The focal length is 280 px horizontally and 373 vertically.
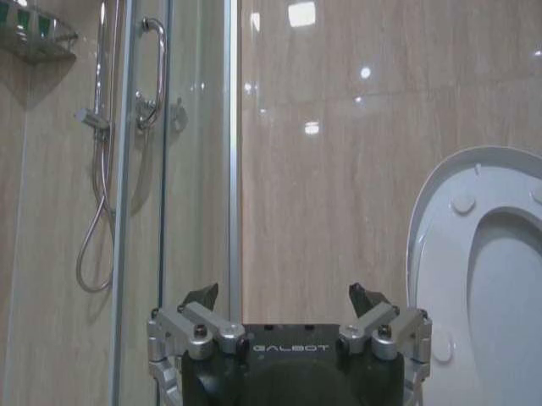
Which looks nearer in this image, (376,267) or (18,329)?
(376,267)

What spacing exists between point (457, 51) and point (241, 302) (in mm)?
865

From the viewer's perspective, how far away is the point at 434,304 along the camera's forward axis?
467 millimetres

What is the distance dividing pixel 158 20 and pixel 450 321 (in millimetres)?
664

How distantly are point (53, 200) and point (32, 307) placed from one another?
0.932ft

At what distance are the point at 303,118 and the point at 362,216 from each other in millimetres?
298

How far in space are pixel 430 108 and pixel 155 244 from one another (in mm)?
801

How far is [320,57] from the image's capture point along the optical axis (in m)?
0.902

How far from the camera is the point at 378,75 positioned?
85.7 cm

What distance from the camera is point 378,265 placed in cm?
77.2

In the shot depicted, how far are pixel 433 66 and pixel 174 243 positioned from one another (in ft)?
2.717

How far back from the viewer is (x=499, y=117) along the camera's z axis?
763 mm

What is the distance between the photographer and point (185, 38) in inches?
24.68

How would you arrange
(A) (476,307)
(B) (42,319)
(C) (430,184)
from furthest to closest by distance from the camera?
(B) (42,319) → (C) (430,184) → (A) (476,307)

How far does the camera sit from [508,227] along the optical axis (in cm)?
50.8

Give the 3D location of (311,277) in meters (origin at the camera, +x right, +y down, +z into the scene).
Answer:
(0.116, 0.160, 0.803)

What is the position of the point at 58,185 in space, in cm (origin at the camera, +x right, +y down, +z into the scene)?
(-75.1, -4.9, 96.7)

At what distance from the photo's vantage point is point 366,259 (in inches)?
30.76

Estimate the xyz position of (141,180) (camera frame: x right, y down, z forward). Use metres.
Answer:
(-0.227, -0.031, 0.478)

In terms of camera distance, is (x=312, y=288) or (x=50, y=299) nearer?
(x=312, y=288)

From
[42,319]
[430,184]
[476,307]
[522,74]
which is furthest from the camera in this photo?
[42,319]

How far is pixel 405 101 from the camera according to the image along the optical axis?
82.9cm

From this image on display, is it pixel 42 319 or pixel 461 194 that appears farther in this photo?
pixel 42 319
